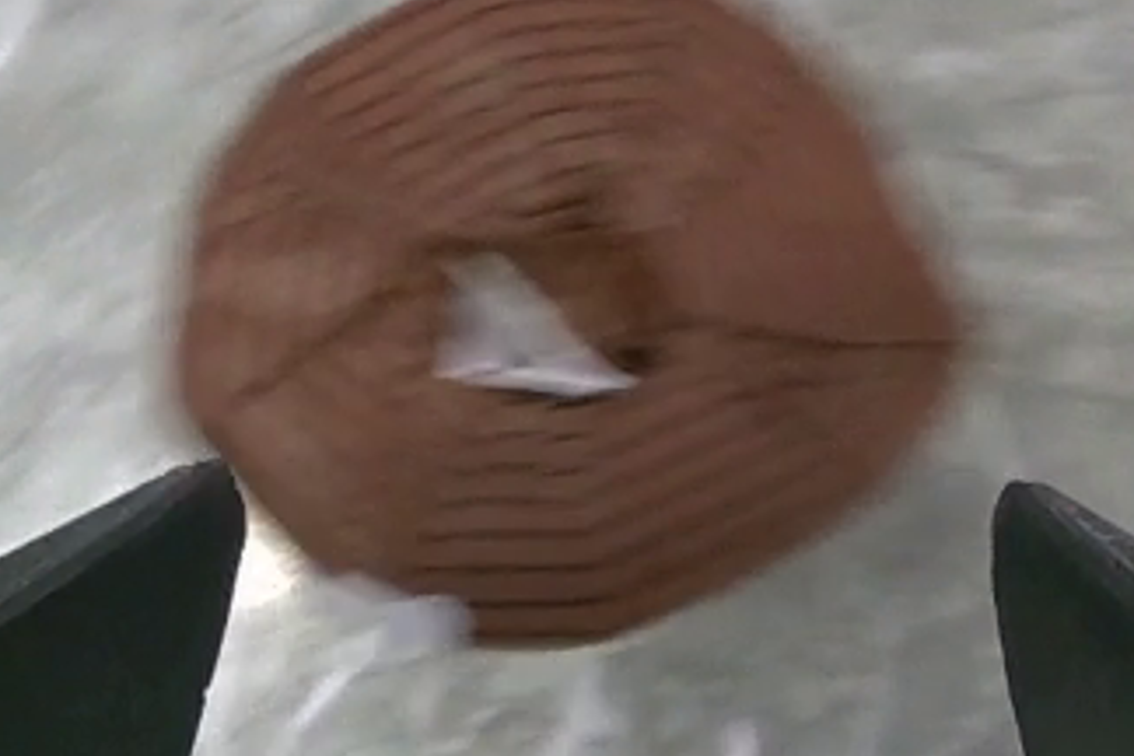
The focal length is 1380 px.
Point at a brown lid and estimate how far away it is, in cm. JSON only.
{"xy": [586, 124], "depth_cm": 20.8}
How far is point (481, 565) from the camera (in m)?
0.194
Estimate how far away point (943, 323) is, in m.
0.213
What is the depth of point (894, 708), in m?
0.318
